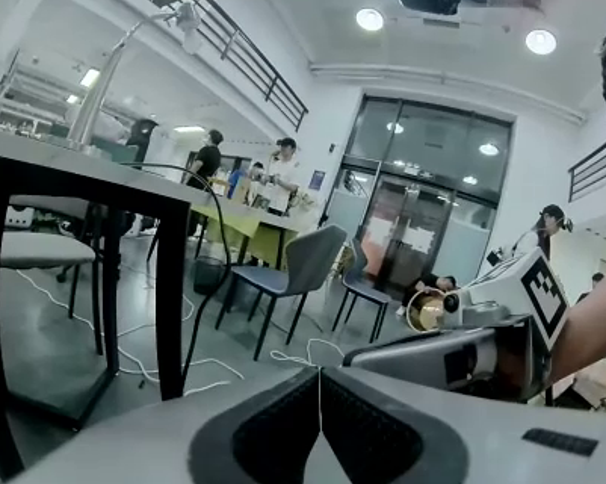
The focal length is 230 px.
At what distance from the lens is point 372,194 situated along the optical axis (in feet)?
15.46

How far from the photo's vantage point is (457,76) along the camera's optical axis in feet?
11.31

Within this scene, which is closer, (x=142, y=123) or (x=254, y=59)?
(x=142, y=123)

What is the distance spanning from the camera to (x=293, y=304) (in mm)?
2162

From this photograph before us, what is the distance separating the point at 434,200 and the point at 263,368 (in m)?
4.45

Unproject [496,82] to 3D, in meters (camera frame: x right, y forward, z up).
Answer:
(3.735, 3.155, 3.255)

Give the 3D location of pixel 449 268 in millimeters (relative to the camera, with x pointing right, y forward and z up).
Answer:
(2844, 3922, -488)

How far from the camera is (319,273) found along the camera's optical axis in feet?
4.07

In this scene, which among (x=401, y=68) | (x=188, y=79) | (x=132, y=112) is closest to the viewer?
(x=132, y=112)

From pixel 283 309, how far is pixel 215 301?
23.65 inches

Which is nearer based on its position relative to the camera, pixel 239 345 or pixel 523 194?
pixel 239 345

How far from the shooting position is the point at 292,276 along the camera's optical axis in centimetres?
105.7

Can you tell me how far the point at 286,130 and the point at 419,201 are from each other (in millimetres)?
3104

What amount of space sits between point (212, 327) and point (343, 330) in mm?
1130

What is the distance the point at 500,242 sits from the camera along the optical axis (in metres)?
3.38

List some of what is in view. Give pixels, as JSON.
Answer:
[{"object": "lamp", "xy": [98, 83]}]

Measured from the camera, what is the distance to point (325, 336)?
168.5cm

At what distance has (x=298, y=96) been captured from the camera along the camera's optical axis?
4.89 m
